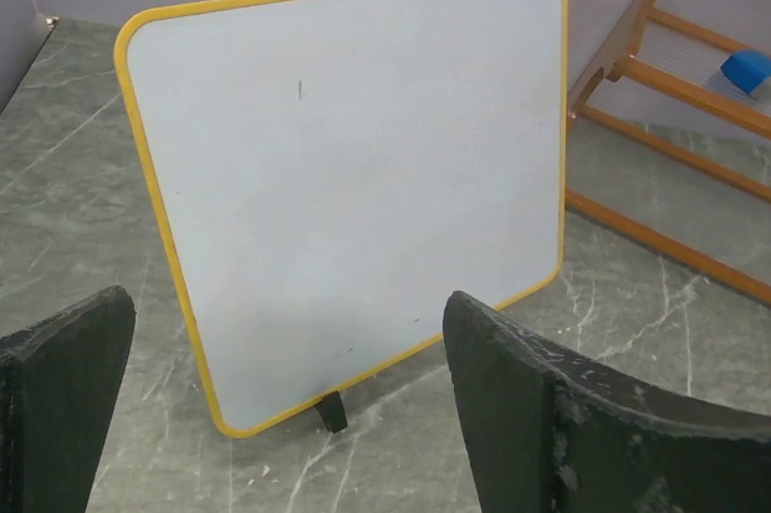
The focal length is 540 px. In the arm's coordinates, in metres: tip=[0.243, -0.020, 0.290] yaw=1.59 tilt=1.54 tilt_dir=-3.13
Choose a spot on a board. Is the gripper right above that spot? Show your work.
Board: pixel (347, 107)
Spot straight below the gripper: (227, 506)
Error right in the image ≈ 0.045 m
Error up in the image ≈ 0.199 m
Image right, in the arm's axes = (cos(yaw), sin(yaw)) = (cos(1.59), sin(1.59)) = (-0.019, 1.000)
Image up, in the arm's axes = (-sin(yaw), cos(yaw)) = (-1.000, -0.019)
Move = error right × image right + error up × image up = 0.045 × (-0.019, 1.000) + 0.199 × (-1.000, -0.019) = (-0.200, 0.041) m
Target = tip + move = (0.243, -0.020) + (-0.200, 0.041) = (0.043, 0.021) m
Length of the move = √((-0.200)² + 0.041²) = 0.204 m
Lined up (within 0.02 m)? 0.204 ≥ 0.02, so no
